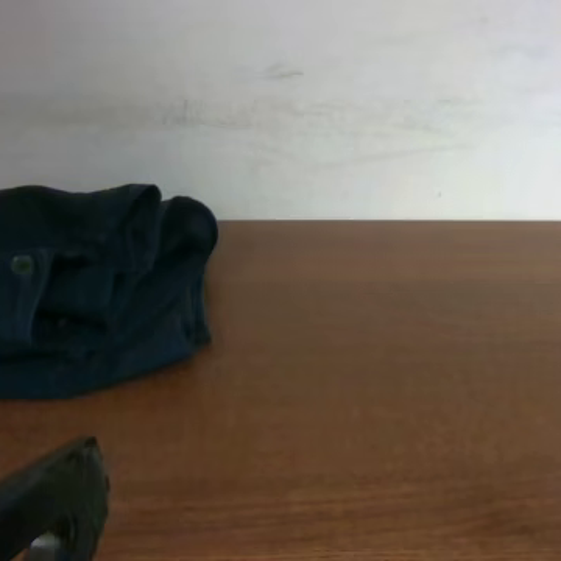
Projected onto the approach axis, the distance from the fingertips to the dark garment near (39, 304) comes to 239 millimeters.
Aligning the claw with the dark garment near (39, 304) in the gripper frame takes 222 millimeters to the left and 97 millimeters down.
